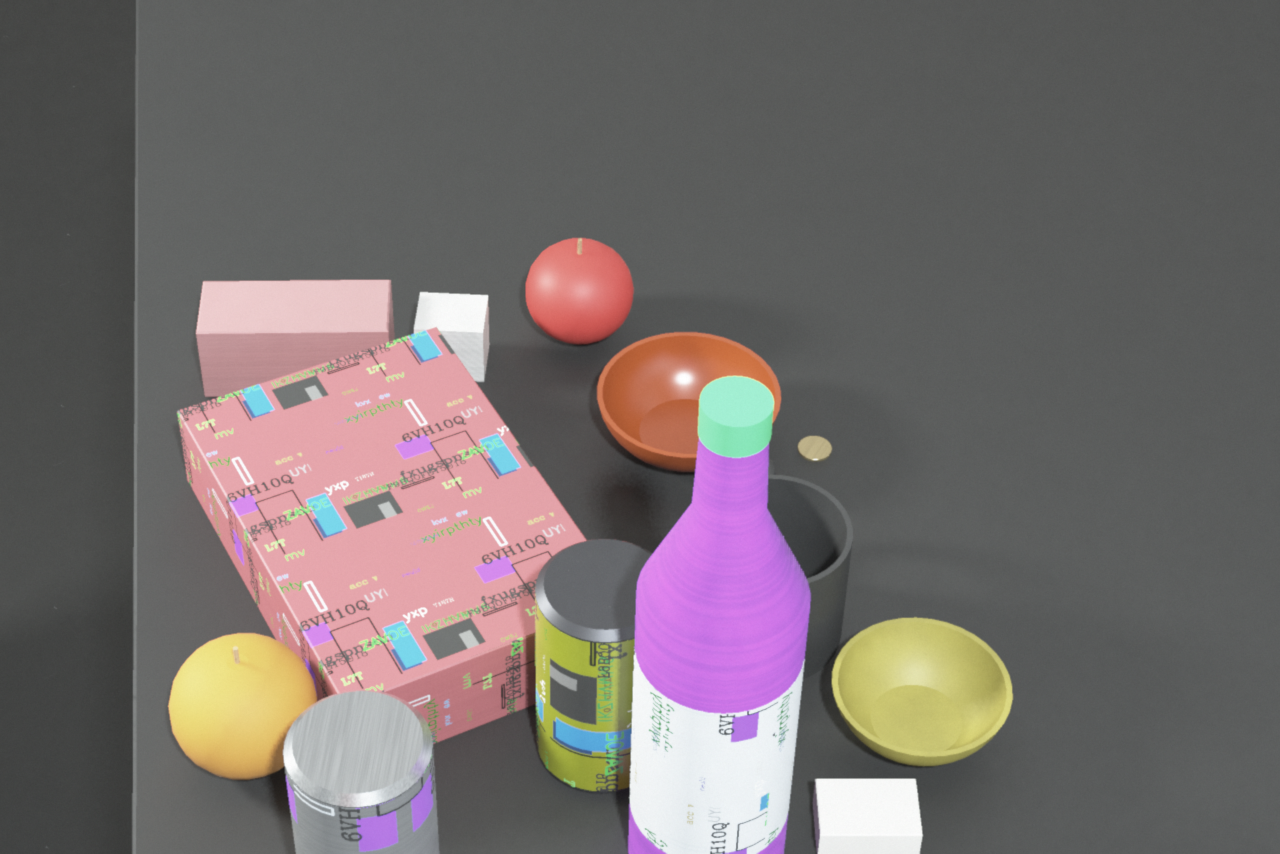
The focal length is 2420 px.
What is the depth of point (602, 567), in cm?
115.0
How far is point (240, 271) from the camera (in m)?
1.488
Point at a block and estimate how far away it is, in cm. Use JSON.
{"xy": [867, 816], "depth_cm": 117.4}
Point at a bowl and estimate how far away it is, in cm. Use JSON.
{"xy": [669, 392], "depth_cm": 140.8}
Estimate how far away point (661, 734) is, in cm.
107.6
